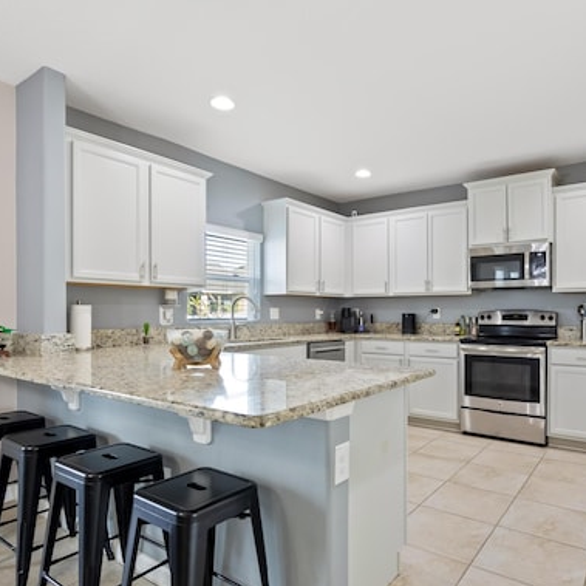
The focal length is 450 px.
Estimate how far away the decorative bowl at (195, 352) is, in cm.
208.0
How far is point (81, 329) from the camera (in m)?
3.03
